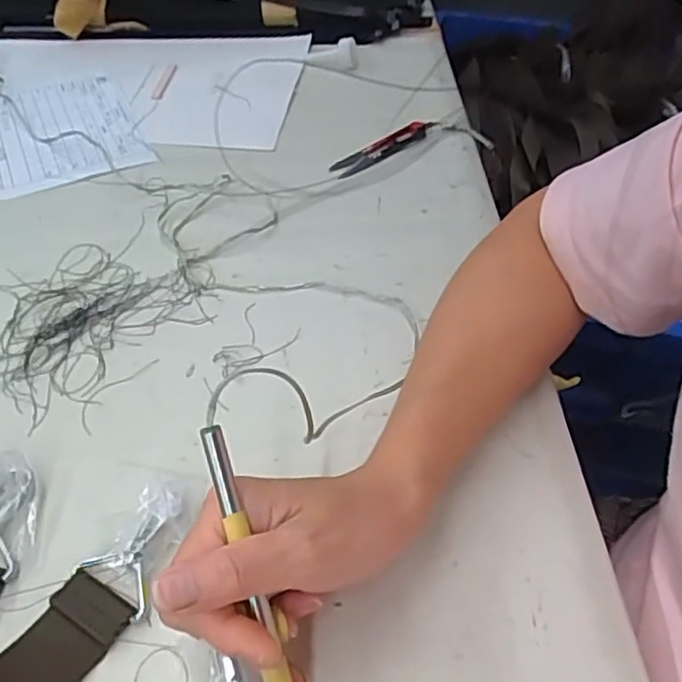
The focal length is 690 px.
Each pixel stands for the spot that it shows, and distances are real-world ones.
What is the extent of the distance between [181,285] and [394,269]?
0.531ft

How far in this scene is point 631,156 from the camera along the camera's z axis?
368 millimetres

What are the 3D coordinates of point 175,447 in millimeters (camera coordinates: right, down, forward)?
(-99, 64, 411)

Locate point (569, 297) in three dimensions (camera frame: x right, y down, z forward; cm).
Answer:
(13.7, -2.6, 41.5)

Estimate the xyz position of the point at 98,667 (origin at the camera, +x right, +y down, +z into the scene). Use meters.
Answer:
(-0.113, 0.152, 0.321)

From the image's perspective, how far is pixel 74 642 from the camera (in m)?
0.33

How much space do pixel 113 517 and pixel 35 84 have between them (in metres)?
0.55

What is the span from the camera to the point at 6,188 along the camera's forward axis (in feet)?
2.02

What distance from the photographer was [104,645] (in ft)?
1.07

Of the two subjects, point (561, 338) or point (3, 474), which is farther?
point (561, 338)

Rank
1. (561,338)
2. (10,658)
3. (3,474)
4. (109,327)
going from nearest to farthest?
(10,658) < (3,474) < (561,338) < (109,327)

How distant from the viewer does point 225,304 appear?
19.66 inches

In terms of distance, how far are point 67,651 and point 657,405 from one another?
80.5cm

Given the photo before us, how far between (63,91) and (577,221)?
58.3 cm

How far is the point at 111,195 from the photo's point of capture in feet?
1.95

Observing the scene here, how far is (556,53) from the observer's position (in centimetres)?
141.2

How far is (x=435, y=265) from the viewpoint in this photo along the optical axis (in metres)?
0.53

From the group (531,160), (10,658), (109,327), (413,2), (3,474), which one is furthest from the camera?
(531,160)

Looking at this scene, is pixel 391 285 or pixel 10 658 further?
pixel 391 285

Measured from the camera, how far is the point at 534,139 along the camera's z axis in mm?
1023

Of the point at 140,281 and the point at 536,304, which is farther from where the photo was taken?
the point at 140,281

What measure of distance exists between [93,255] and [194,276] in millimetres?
88

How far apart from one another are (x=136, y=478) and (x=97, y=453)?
1.25 inches
